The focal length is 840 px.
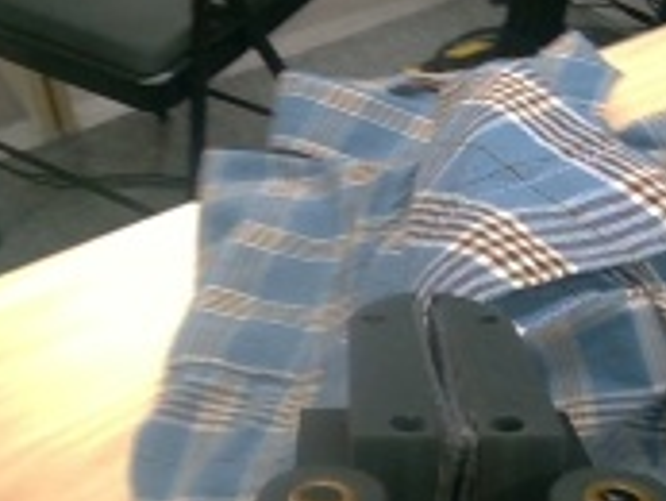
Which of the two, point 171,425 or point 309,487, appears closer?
point 309,487

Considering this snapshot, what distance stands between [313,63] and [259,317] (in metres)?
1.47

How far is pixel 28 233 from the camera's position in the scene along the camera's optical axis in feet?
4.47

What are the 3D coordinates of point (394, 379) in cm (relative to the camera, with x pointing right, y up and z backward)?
(0.7, -1.4, -8.8)

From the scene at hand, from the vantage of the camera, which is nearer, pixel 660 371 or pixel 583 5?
pixel 660 371

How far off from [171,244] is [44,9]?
747 millimetres

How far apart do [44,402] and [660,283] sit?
223 millimetres

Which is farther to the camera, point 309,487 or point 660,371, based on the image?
point 660,371

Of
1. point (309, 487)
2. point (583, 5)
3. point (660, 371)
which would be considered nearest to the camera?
point (309, 487)

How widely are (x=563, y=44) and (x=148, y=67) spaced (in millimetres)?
646

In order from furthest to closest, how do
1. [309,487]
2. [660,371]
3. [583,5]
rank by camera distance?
1. [583,5]
2. [660,371]
3. [309,487]

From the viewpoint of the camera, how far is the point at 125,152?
4.944ft

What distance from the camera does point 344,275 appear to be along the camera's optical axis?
32.9cm

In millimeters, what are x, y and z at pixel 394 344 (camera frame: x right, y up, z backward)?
(7, -11, -96)

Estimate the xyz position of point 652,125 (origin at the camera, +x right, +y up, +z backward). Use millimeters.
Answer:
(162, 63, -427)

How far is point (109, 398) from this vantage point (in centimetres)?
31.5

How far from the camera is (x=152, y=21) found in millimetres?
993

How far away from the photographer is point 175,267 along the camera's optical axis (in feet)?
1.20

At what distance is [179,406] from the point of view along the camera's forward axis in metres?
0.28

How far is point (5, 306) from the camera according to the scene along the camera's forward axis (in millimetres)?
351

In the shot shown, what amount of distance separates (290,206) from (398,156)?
0.06m

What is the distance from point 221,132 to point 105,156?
209mm

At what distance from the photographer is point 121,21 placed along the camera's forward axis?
3.261ft
